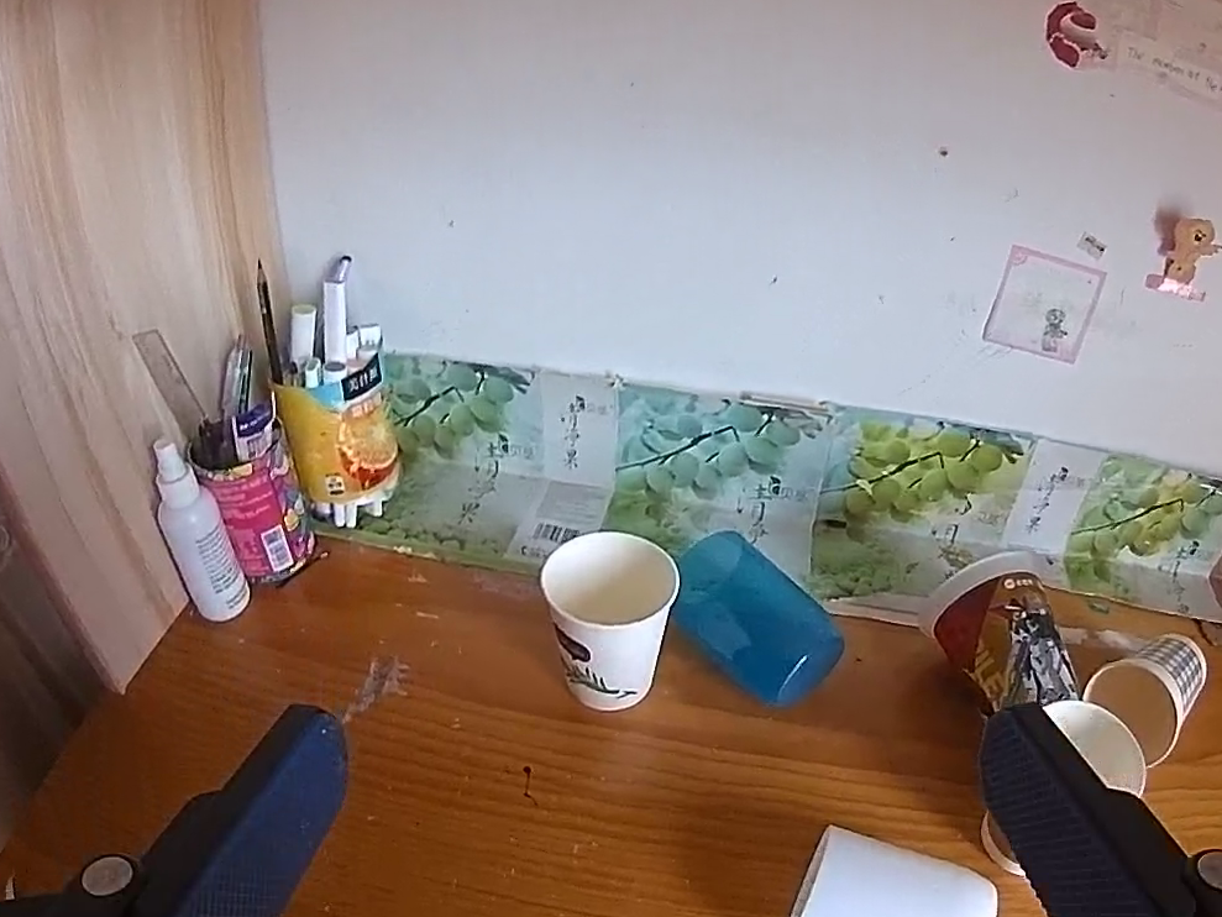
**Question:** Across the image, toward the white paper cup at pixel <608, 583>, which way does the white plastic cup at pixel <884, 912> need to go? Left or right?
**Answer:** left

**Question:** Camera-relative depth: does the white plastic cup at pixel <884, 912> move closer or farther to get to the white paper cup at pixel <608, 583>?
**Answer:** farther

**Question:** Relative to the photo, should the white paper cup at pixel <608, 583> be pushed down or up so it arrives at the white plastic cup at pixel <884, 912>?
**Answer:** down

**Question:** to bring the white plastic cup at pixel <884, 912> to the translucent blue cup at pixel <766, 634>, closer to camera or farther from camera?
**Answer:** farther

**Question:** On the screen, to get to the translucent blue cup at pixel <766, 634>, which vertical direction does the white plastic cup at pixel <884, 912> need to take?
**Answer:** up

